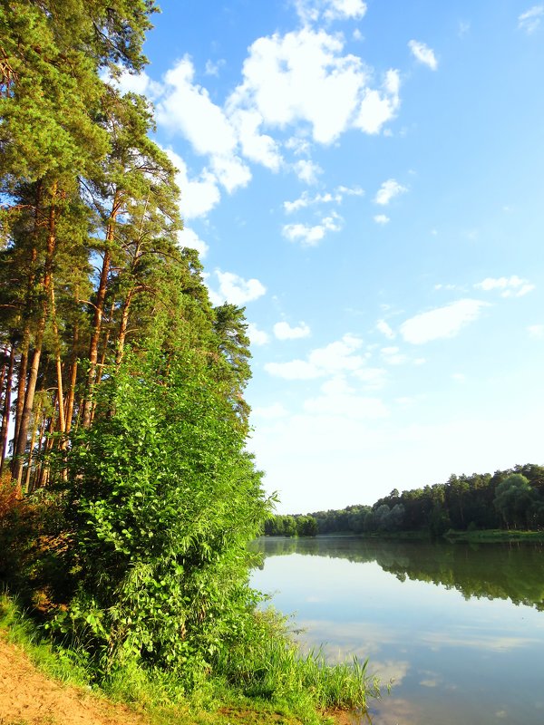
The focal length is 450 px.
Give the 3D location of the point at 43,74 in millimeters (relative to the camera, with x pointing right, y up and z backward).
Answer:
(-4521, 5684, -8906)

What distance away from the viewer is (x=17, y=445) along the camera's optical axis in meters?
14.0

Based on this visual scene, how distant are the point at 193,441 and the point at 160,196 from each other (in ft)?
39.7

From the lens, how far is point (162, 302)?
1744cm

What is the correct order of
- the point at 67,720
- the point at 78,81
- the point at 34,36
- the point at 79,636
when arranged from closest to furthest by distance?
the point at 67,720 → the point at 79,636 → the point at 34,36 → the point at 78,81

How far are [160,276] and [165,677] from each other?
1357cm

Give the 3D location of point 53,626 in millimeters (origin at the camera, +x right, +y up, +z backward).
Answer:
(-3301, -4001, -6828)

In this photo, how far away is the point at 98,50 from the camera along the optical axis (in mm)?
12680

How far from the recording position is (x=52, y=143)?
8477 mm

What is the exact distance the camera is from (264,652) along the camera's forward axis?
9.42 meters

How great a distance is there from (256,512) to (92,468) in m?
3.99

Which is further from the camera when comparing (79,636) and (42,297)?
(42,297)

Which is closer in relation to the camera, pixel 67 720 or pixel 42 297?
pixel 67 720

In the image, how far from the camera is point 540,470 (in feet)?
243

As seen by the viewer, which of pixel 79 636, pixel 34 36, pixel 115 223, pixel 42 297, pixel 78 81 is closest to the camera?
pixel 79 636

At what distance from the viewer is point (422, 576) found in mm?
30672

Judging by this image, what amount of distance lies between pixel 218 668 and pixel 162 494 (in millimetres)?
3884

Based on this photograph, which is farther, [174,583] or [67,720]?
[174,583]

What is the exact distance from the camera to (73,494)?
8242 millimetres

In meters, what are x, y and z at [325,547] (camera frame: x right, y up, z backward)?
(8.48, -29.65, -72.12)

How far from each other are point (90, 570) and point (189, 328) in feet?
39.4

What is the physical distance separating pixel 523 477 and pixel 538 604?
59.4 m

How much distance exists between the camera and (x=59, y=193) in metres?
14.9
